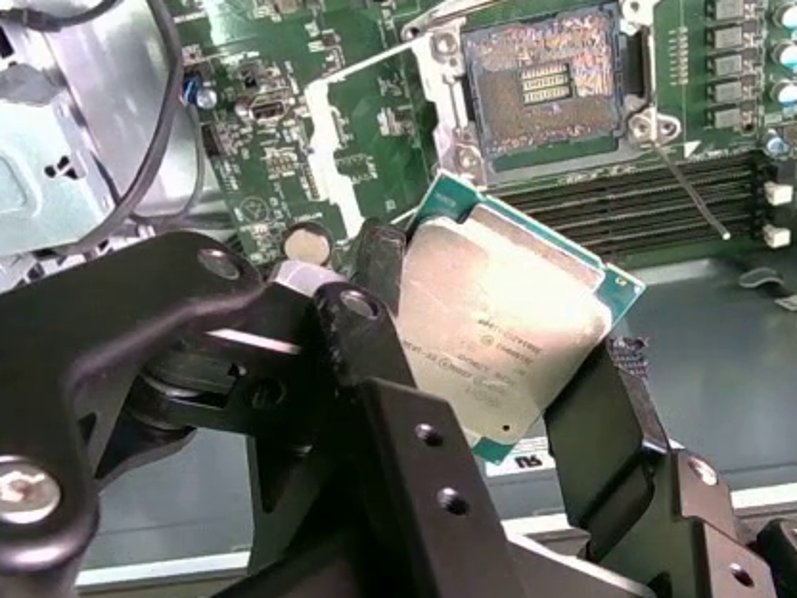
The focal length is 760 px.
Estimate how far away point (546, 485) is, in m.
0.253
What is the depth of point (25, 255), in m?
0.286
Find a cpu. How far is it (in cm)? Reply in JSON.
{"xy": [502, 334], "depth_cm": 14.8}
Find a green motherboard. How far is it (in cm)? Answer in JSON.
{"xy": [269, 77], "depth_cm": 29.9}
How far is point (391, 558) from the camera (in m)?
0.074
